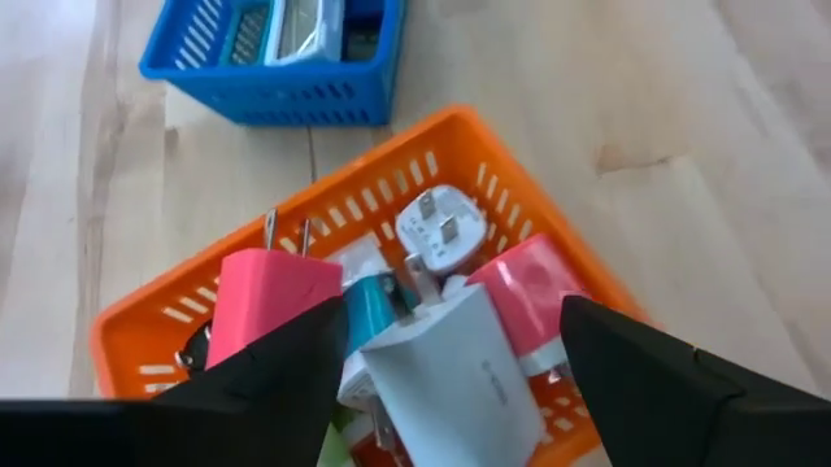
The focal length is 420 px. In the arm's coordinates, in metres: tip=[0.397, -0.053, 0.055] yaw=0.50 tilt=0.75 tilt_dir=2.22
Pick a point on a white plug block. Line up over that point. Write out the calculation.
White plug block: pixel (439, 222)
Spot straight below the gripper: (458, 310)
Error right in the picture ≈ -0.008 m
Error up in the picture ≈ 0.038 m
Picture right, in the arm's axes = (cos(yaw), sin(yaw)) = (cos(0.50), sin(0.50)) = (0.878, 0.479)
Picture up, in the arm's axes = (-sin(yaw), cos(yaw)) = (-0.479, 0.878)
Move = error right × picture right + error up × picture up = -0.008 × (0.878, 0.479) + 0.038 × (-0.479, 0.878) = (-0.025, 0.030) m
Target = tip + move = (0.397, -0.053) + (-0.025, 0.030) = (0.372, -0.023) m
Distance to move = √((-0.025)² + 0.030²) = 0.039 m
Already lined up (within 0.02 m)? 0.039 ≥ 0.02, so no
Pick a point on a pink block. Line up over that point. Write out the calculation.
Pink block: pixel (275, 283)
Spot straight below the gripper: (458, 310)
Error right in the picture ≈ -0.051 m
Error up in the picture ≈ 0.009 m
Picture right, in the arm's axes = (cos(yaw), sin(yaw)) = (cos(0.50), sin(0.50)) = (0.878, 0.479)
Picture up, in the arm's axes = (-sin(yaw), cos(yaw)) = (-0.479, 0.878)
Move = error right × picture right + error up × picture up = -0.051 × (0.878, 0.479) + 0.009 × (-0.479, 0.878) = (-0.049, -0.017) m
Target = tip + move = (0.397, -0.053) + (-0.049, -0.017) = (0.348, -0.070) m
Distance to move = √((-0.049)² + (-0.017)²) = 0.052 m
Already lined up (within 0.02 m)? 0.052 ≥ 0.02, so no
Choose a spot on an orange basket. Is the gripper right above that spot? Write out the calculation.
Orange basket: pixel (448, 151)
Spot straight below the gripper: (458, 310)
Error right in the picture ≈ -0.003 m
Error up in the picture ≈ 0.065 m
Picture right, in the arm's axes = (cos(yaw), sin(yaw)) = (cos(0.50), sin(0.50)) = (0.878, 0.479)
Picture up, in the arm's axes = (-sin(yaw), cos(yaw)) = (-0.479, 0.878)
Move = error right × picture right + error up × picture up = -0.003 × (0.878, 0.479) + 0.065 × (-0.479, 0.878) = (-0.034, 0.056) m
Target = tip + move = (0.397, -0.053) + (-0.034, 0.056) = (0.363, 0.003) m
Distance to move = √((-0.034)² + 0.056²) = 0.066 m
Lined up (within 0.02 m)? 0.066 ≥ 0.02, so no
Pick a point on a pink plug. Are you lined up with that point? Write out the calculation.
Pink plug: pixel (529, 280)
Spot straight below the gripper: (458, 310)
Error right in the picture ≈ 0.019 m
Error up in the picture ≈ 0.010 m
Picture right, in the arm's axes = (cos(yaw), sin(yaw)) = (cos(0.50), sin(0.50)) = (0.878, 0.479)
Picture up, in the arm's axes = (-sin(yaw), cos(yaw)) = (-0.479, 0.878)
Move = error right × picture right + error up × picture up = 0.019 × (0.878, 0.479) + 0.010 × (-0.479, 0.878) = (0.012, 0.018) m
Target = tip + move = (0.397, -0.053) + (0.012, 0.018) = (0.409, -0.035) m
Distance to move = √(0.012² + 0.018²) = 0.022 m
Lined up (within 0.02 m)? 0.022 ≥ 0.02, so no
